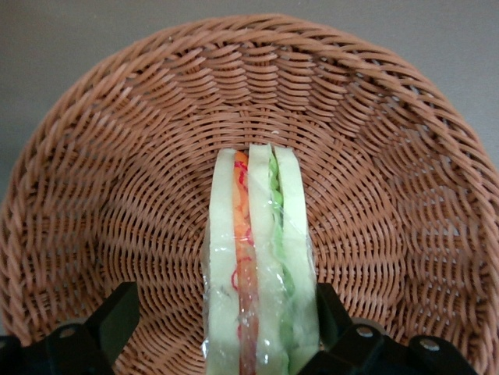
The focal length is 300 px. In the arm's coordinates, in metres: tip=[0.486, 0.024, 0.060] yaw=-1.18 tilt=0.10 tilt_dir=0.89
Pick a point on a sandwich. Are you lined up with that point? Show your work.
Sandwich: pixel (261, 258)
Spot straight below the gripper: (229, 288)
Error right in the picture ≈ 0.018 m
Error up in the picture ≈ 0.023 m
Picture right, in the arm's axes = (cos(yaw), sin(yaw)) = (cos(-1.18), sin(-1.18)) = (0.381, -0.925)
Picture up, in the arm's axes = (-sin(yaw), cos(yaw)) = (0.925, 0.381)
Move = error right * picture right + error up * picture up = 0.018 * (0.381, -0.925) + 0.023 * (0.925, 0.381) = (0.028, -0.008) m
Goal = tip + move = (0.486, 0.024) + (0.028, -0.008) = (0.514, 0.016) m
Length of the move = sqrt(0.028^2 + (-0.008)^2) = 0.029 m
Lined up (within 0.02 m)? 0.029 >= 0.02, so no
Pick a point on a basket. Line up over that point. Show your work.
Basket: pixel (140, 155)
Spot straight below the gripper: (229, 288)
Error right in the picture ≈ -0.066 m
Error up in the picture ≈ 0.075 m
Picture right, in the arm's axes = (cos(yaw), sin(yaw)) = (cos(-1.18), sin(-1.18)) = (0.381, -0.925)
Picture up, in the arm's axes = (-sin(yaw), cos(yaw)) = (0.925, 0.381)
Move = error right * picture right + error up * picture up = -0.066 * (0.381, -0.925) + 0.075 * (0.925, 0.381) = (0.044, 0.090) m
Goal = tip + move = (0.486, 0.024) + (0.044, 0.090) = (0.530, 0.114) m
Length of the move = sqrt(0.044^2 + 0.090^2) = 0.100 m
Lined up already (within 0.02 m)? 0.100 >= 0.02, so no
